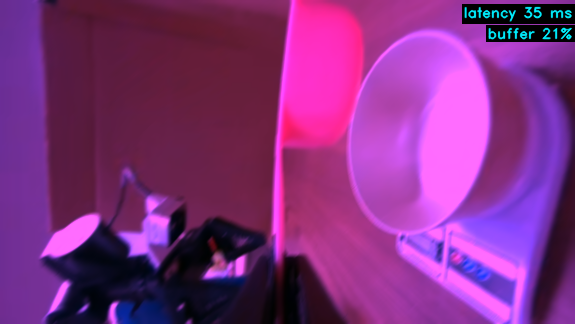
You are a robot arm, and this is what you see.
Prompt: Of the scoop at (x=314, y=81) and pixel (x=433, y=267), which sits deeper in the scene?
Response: Pixel (x=433, y=267) sits farther back.

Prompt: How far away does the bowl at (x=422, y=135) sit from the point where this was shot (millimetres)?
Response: Depth: 307 mm.

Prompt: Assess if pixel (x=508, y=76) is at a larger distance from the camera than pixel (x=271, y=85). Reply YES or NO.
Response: NO

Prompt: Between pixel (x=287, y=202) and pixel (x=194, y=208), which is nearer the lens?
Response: The closer one is pixel (x=287, y=202).

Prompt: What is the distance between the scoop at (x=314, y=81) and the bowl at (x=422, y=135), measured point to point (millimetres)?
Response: The distance is about 236 mm.

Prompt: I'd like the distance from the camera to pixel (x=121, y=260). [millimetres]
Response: It's about 343 mm away.

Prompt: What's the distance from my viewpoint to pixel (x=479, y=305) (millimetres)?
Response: I'd estimate 259 mm.

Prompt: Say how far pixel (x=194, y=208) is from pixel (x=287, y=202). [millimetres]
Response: Approximately 363 mm.

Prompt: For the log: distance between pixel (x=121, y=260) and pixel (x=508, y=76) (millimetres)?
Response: That's roughly 424 mm.

